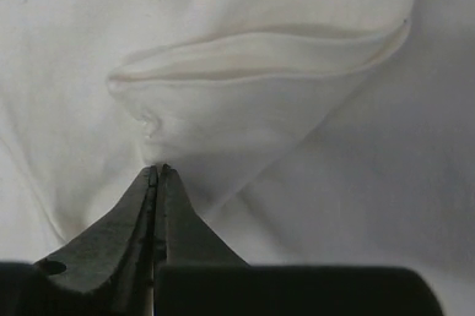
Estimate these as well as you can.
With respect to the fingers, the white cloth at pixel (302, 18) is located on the right.
